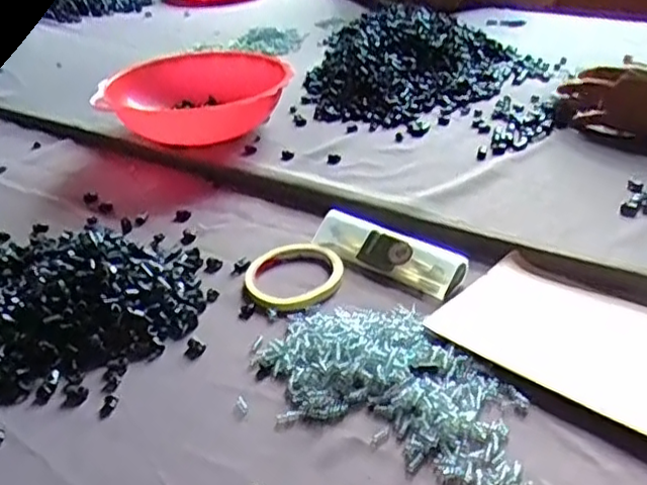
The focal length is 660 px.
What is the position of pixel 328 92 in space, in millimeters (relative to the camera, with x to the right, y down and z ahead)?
(7, -229, 1005)

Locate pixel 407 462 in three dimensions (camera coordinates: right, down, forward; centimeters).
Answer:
(5.5, 14.4, 43.3)

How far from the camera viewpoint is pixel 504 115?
0.91 metres

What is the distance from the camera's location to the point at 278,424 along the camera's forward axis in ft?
1.54

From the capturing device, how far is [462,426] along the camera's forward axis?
449 mm

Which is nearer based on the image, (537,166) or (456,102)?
(537,166)

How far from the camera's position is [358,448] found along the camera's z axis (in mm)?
446

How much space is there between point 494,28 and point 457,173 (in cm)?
76.2

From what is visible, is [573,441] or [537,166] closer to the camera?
[573,441]

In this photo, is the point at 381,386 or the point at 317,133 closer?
the point at 381,386

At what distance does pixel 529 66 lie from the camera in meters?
1.11

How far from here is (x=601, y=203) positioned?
696 mm

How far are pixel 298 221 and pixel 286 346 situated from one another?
0.21 meters

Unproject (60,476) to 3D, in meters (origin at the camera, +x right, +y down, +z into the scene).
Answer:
(-0.175, 0.155, 0.438)

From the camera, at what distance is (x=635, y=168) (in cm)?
72.6

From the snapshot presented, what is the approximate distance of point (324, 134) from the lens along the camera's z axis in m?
0.89

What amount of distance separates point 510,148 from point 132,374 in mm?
541

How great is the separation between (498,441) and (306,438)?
0.426 ft

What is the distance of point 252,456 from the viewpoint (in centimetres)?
44.4

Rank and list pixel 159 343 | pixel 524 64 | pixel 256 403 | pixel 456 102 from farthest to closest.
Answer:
pixel 524 64 → pixel 456 102 → pixel 159 343 → pixel 256 403

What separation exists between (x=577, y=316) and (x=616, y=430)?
0.17 meters

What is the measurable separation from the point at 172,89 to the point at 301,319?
0.57 m

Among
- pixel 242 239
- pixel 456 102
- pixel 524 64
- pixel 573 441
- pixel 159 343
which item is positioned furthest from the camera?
pixel 524 64
